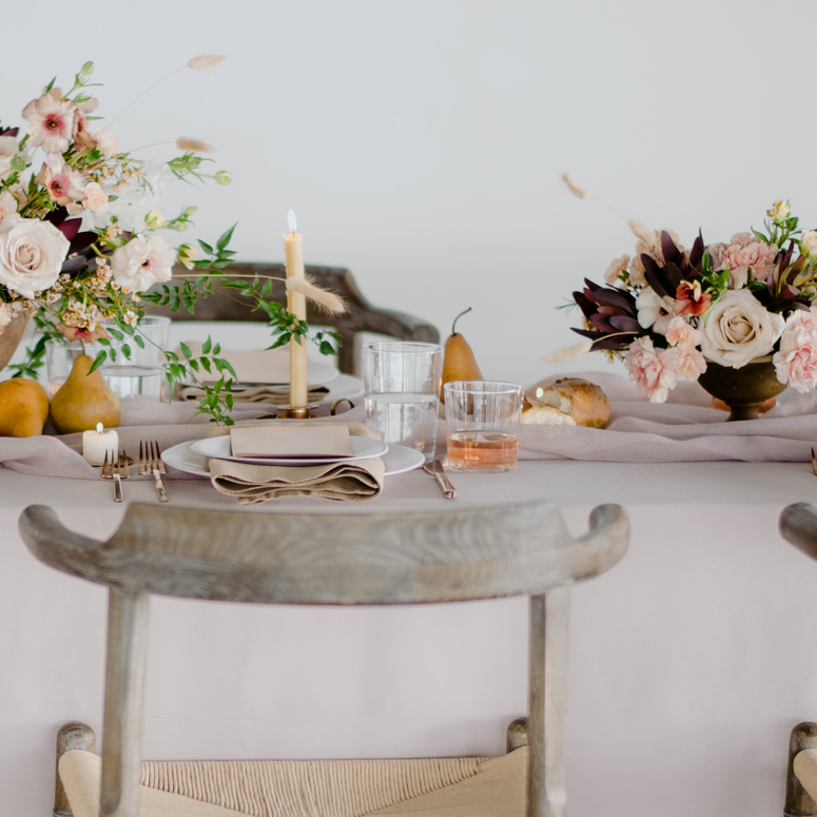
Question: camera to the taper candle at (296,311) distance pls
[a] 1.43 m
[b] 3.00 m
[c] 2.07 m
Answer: [c]

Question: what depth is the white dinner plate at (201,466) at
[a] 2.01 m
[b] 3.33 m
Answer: [a]

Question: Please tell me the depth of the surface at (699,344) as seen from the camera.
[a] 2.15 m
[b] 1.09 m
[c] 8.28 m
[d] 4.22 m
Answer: [a]

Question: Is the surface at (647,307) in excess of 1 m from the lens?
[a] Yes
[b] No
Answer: [a]

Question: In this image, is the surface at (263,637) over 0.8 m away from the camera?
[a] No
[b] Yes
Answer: [b]

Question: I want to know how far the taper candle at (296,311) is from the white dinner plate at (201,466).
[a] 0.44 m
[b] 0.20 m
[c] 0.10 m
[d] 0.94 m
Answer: [b]

